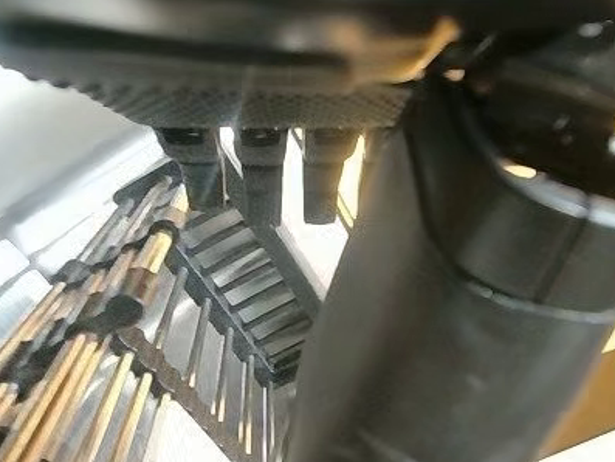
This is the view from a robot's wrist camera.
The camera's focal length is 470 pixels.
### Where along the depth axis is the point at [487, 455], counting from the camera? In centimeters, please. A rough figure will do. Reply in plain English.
I'd estimate 6 cm.

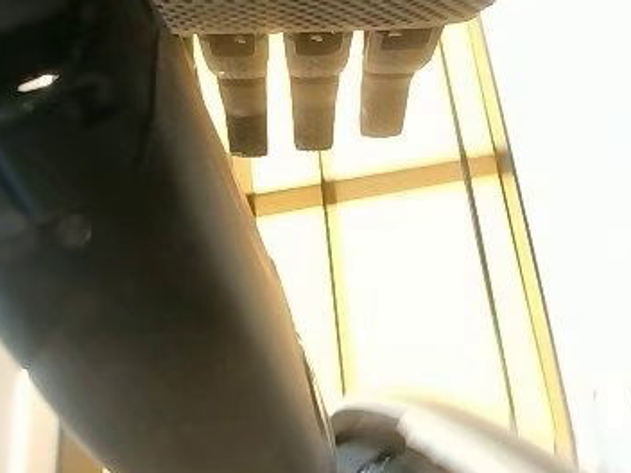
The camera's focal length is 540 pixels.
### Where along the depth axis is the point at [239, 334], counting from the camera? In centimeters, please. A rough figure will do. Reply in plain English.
I'd estimate 7 cm.

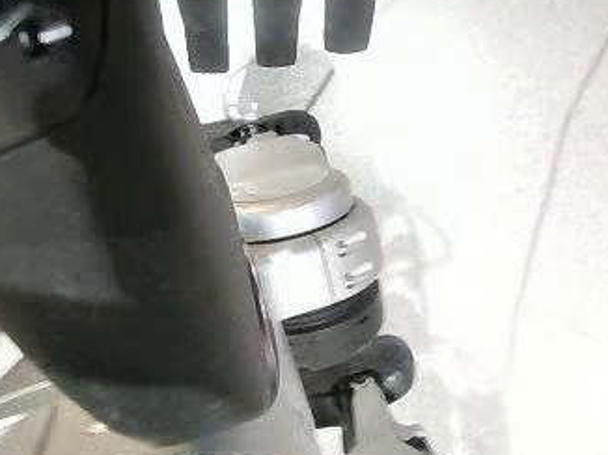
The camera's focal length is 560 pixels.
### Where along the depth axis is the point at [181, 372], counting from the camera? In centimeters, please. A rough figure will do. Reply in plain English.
I'd estimate 9 cm.

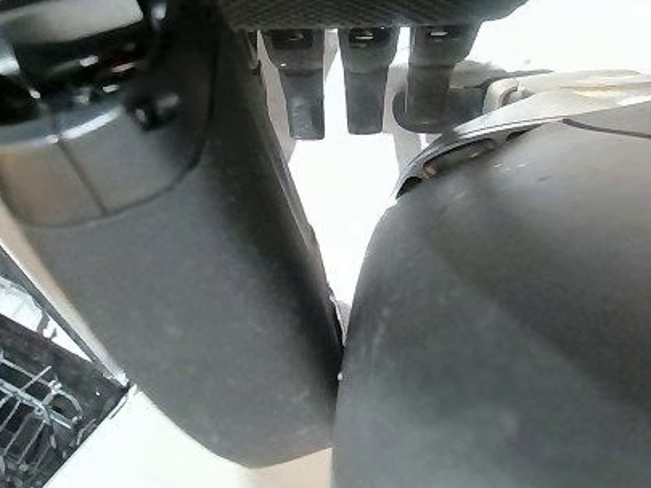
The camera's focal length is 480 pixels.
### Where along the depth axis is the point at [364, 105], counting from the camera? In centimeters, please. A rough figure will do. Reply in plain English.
I'd estimate 16 cm.

